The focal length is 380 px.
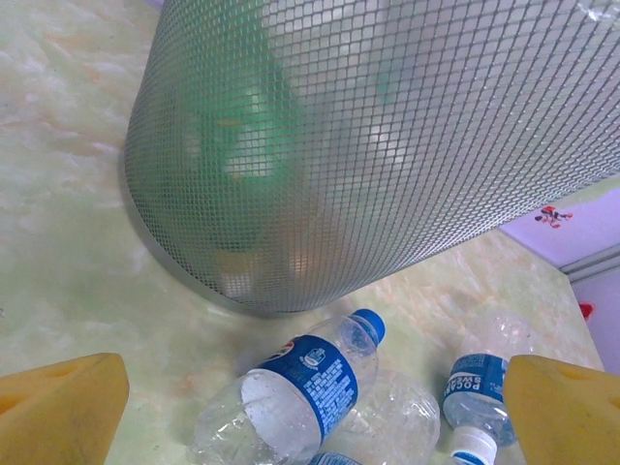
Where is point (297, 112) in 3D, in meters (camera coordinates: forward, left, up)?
(0.140, 0.004, 0.044)

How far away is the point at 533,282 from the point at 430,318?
0.31 m

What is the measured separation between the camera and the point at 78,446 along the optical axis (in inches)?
3.02

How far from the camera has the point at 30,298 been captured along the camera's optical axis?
0.643ft

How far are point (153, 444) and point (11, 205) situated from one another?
153 mm

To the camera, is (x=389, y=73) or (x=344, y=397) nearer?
(x=389, y=73)

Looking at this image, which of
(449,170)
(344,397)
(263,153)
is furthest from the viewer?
(344,397)

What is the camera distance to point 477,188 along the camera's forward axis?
0.475ft

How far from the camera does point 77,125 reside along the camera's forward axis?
10.15 inches

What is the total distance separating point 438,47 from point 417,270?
33.6 cm

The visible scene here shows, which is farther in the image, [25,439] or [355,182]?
[355,182]

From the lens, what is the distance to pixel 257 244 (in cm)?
20.2

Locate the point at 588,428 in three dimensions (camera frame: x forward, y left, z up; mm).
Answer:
(67, -50, -35)

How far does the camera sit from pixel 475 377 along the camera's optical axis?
0.32 meters

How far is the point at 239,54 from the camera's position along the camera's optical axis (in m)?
0.14

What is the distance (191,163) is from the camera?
0.19 m

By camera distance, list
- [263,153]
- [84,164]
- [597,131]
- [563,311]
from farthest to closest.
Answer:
[563,311] > [84,164] > [263,153] > [597,131]

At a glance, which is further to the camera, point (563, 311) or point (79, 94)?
point (563, 311)

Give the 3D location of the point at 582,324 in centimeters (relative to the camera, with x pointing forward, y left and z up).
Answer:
(64.0, -46.3, -15.6)

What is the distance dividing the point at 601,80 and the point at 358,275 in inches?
5.65

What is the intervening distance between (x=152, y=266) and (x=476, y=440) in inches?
10.42

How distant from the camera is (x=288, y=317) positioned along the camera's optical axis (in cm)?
28.7

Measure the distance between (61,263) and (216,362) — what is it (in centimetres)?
10.7
